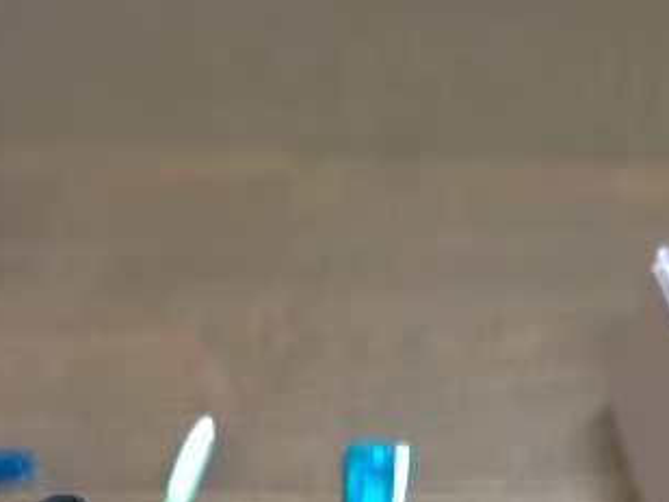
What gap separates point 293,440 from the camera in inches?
14.29

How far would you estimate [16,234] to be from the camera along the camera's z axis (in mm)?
533

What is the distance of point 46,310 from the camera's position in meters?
0.460

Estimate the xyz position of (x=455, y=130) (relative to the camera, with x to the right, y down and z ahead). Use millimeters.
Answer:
(109, -106, 620)

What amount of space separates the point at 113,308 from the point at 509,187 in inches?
12.64

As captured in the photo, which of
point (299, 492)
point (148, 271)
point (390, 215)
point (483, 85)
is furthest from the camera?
point (483, 85)

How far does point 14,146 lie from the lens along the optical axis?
64.6 cm

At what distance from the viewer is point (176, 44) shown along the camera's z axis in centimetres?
58.8

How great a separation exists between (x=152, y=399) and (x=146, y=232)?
0.173 metres

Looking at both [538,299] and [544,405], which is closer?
[544,405]

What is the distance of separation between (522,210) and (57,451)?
0.364m

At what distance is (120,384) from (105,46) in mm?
306

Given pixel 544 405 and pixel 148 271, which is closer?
pixel 544 405

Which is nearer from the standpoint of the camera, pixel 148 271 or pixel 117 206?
pixel 148 271

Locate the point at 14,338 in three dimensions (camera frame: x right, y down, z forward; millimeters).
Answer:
(-183, 52, 437)

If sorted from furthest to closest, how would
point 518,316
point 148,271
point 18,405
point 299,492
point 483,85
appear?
point 483,85 > point 148,271 > point 518,316 > point 18,405 > point 299,492

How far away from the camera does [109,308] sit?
458mm

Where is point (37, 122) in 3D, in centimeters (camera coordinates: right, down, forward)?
(-24.3, -10.6, 63.2)

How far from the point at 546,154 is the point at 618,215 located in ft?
0.361

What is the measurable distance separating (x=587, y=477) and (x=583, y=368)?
0.263 ft

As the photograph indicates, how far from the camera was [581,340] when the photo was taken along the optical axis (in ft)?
1.374

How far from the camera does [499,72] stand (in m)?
0.588

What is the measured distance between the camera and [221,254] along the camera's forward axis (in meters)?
0.507
